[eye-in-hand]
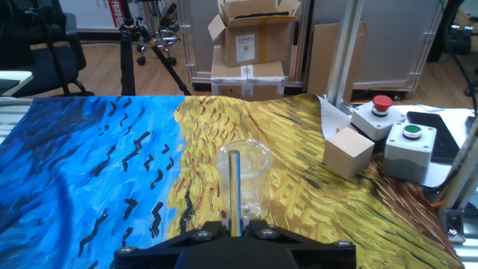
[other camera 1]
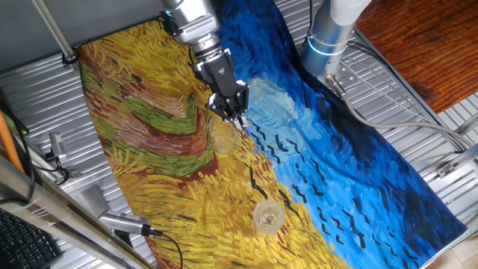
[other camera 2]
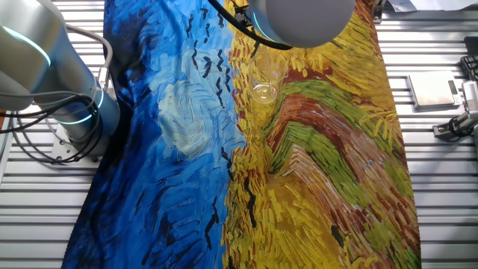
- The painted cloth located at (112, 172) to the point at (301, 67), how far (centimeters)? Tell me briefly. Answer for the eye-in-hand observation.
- About 168 cm, straight-line.
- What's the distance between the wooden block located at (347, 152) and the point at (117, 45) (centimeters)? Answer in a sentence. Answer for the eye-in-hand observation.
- That's roughly 277 cm.
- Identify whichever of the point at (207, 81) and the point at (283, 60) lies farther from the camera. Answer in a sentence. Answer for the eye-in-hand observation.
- The point at (207, 81) sits farther back.
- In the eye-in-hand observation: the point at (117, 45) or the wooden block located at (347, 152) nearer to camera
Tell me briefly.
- Going with the wooden block located at (347, 152).
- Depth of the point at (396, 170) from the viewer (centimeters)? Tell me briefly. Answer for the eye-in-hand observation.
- About 60 cm.
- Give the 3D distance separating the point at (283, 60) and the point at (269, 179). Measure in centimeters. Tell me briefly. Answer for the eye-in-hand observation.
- 150 cm or so.
